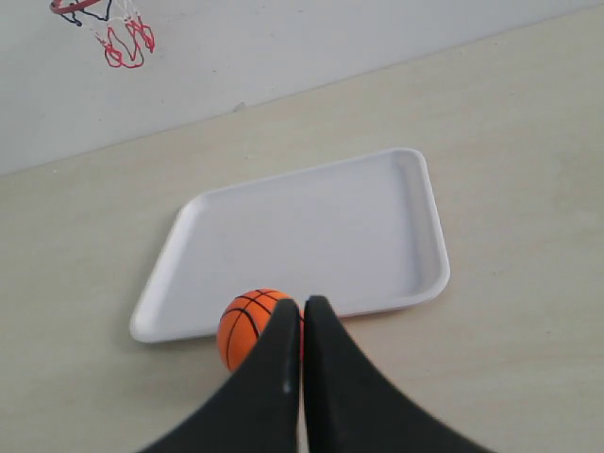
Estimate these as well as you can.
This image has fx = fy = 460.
Tell me the distance from the viewpoint to pixel (165, 337). A rough figure will do.
0.37 m
Would you say pixel (282, 328) sits under 0.2 m away from the camera?
Yes
Am I right that pixel (423, 119) is closer to the camera than pixel (461, 247), or not?
No
Depth of pixel (449, 88) minus depth of pixel (470, 214)? A rough figure will do.
0.16 m
What is the distance between pixel (470, 214) and pixel (449, 88), measured point to point? A rough figure will do.
0.22 m
From where this photo was taken, how far away is pixel (373, 247)? A rough figure will do.
0.38 m
Could you tell me how far apart pixel (165, 337) and pixel (461, 247) really are? A rough figure will do.
0.24 m
